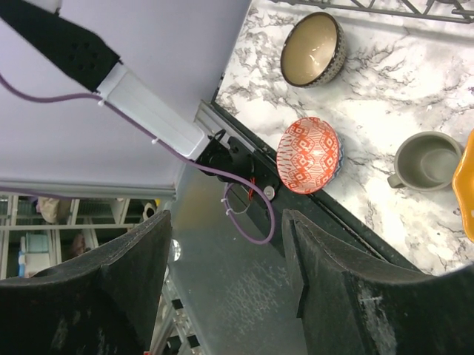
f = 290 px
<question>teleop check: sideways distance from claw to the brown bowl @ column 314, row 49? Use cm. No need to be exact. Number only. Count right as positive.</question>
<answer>13</answer>
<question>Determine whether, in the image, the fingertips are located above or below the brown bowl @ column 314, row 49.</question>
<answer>Below.</answer>
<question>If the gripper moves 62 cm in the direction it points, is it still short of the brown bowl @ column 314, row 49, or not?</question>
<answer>Nope.</answer>
